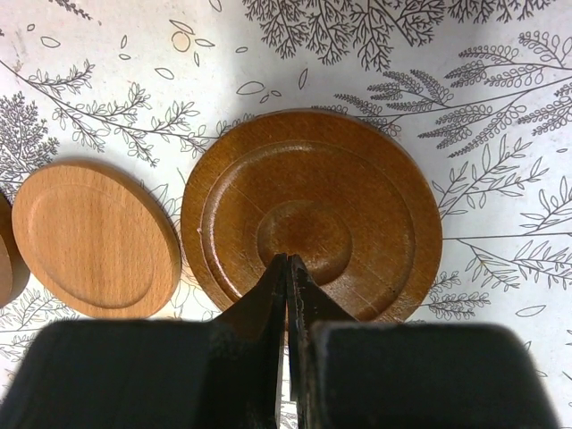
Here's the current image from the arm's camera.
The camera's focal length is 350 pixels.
Q: What's the z-distance of the point at (102, 113) from the camera?
A: 0.152 m
Q: does the camera sit more than 0.086 m from the point at (357, 87)
A: Yep
Q: At what distance from the camera does the point at (382, 146) appear?
A: 0.127 m
